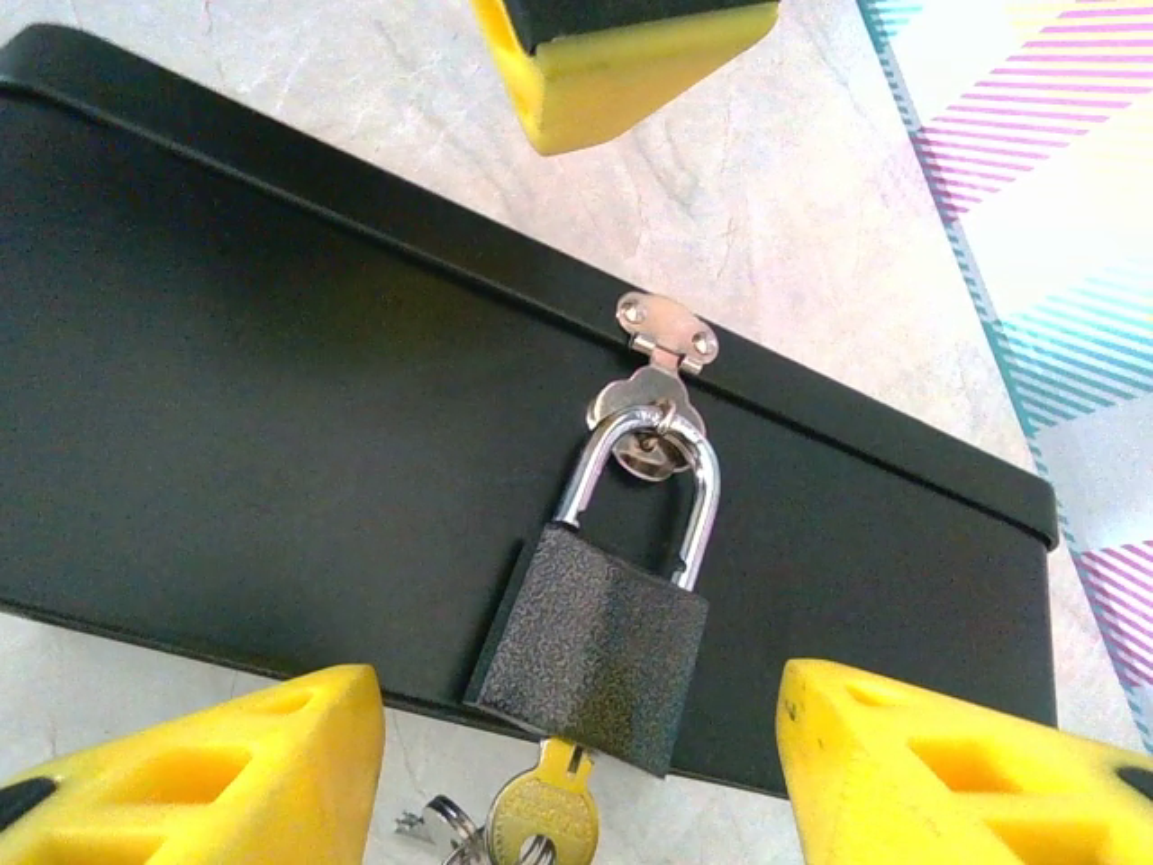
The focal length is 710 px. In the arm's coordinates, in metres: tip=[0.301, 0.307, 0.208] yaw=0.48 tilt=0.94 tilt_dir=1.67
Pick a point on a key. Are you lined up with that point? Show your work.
Key: at (541, 820)
Where the gripper would land, going straight down: (545, 704)
Error right in the picture: about 0.002 m
Error up in the picture: about -0.016 m
Picture right, in the arm's axes = (cos(yaw), sin(yaw)) = (cos(0.48), sin(0.48)) = (0.887, 0.462)
Picture up, in the arm's axes = (-sin(yaw), cos(yaw)) = (-0.462, 0.887)
Move = error right * picture right + error up * picture up = 0.002 * (0.887, 0.462) + (-0.016) * (-0.462, 0.887) = (0.009, -0.013) m
New position = tip + move = (0.301, 0.307) + (0.009, -0.013) = (0.310, 0.294) m
Distance to move = sqrt(0.009^2 + (-0.013)^2) = 0.016 m
Lined up (within 0.02 m)? 0.016 < 0.02, so yes
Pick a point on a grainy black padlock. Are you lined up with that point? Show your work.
Grainy black padlock: at (604, 640)
Where the gripper would land, going straight down: (545, 704)
Error right in the picture: about 0.010 m
Error up in the picture: about 0.009 m
Picture right, in the arm's axes = (cos(yaw), sin(yaw)) = (cos(0.48), sin(0.48)) = (0.887, 0.462)
Picture up, in the arm's axes = (-sin(yaw), cos(yaw)) = (-0.462, 0.887)
Move = error right * picture right + error up * picture up = 0.010 * (0.887, 0.462) + 0.009 * (-0.462, 0.887) = (0.005, 0.013) m
New position = tip + move = (0.301, 0.307) + (0.005, 0.013) = (0.306, 0.320) m
Distance to move = sqrt(0.005^2 + 0.013^2) = 0.014 m
Lined up (within 0.02 m)? 0.014 < 0.02, so yes
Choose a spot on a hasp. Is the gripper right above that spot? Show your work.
Hasp: at (663, 334)
Where the gripper would land, going straight down: (545, 704)
Error right in the picture: about 0.026 m
Error up in the picture: about 0.068 m
Picture right, in the arm's axes = (cos(yaw), sin(yaw)) = (cos(0.48), sin(0.48)) = (0.887, 0.462)
Picture up, in the arm's axes = (-sin(yaw), cos(yaw)) = (-0.462, 0.887)
Move = error right * picture right + error up * picture up = 0.026 * (0.887, 0.462) + 0.068 * (-0.462, 0.887) = (-0.008, 0.072) m
New position = tip + move = (0.301, 0.307) + (-0.008, 0.072) = (0.293, 0.379) m
Distance to move = sqrt((-0.008)^2 + 0.072^2) = 0.072 m
Lined up (within 0.02 m)? 0.072 >= 0.02, so no
